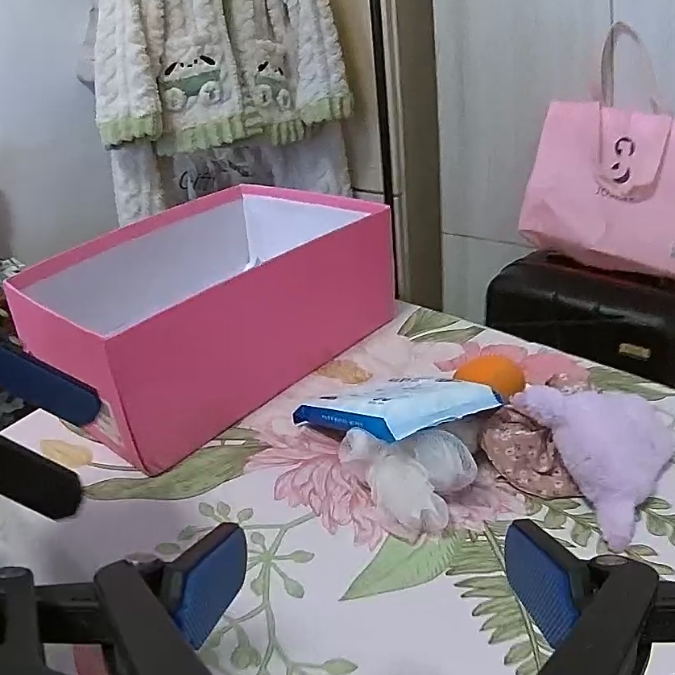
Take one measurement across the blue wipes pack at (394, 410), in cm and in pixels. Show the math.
True size ≈ 10.9 cm
Edge pixels: (324, 427), (491, 388)
Apparent size = √((491 - 324)² + (427 - 388)²) = 171 px
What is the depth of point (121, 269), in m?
0.526
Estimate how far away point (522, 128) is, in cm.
101.5
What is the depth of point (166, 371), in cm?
37.1
